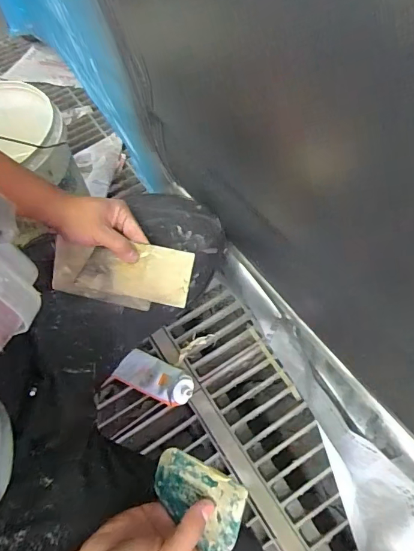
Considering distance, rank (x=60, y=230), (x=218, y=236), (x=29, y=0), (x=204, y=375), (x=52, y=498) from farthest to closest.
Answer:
(x=29, y=0)
(x=204, y=375)
(x=218, y=236)
(x=60, y=230)
(x=52, y=498)

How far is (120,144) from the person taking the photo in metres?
1.209

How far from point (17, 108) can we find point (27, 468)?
2.280 feet

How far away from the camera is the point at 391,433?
0.525 metres

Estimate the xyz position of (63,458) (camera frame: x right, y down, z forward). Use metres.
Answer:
(-0.160, 0.205, 0.464)

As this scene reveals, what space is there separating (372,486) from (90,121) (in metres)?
1.219

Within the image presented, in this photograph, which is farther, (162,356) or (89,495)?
(162,356)

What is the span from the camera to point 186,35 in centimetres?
63.8

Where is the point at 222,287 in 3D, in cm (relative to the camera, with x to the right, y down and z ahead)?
(3.8, 2.8, 99.8)

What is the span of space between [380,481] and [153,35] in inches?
30.57

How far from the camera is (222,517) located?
0.369 meters

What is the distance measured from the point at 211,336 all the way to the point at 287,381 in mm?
184

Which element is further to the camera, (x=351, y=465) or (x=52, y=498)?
(x=351, y=465)

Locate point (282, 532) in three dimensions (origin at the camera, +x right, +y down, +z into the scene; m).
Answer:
(0.129, 0.439, 0.710)

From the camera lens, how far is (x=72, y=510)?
42.4 centimetres

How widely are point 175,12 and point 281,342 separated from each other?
1.778 ft

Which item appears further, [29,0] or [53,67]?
[53,67]

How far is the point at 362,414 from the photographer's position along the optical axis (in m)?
0.554

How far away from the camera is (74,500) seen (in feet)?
1.421

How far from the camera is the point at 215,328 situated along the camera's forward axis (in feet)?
3.035

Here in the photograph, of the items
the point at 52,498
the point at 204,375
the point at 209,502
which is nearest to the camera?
the point at 209,502

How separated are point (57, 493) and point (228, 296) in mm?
601

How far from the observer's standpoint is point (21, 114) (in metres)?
0.829
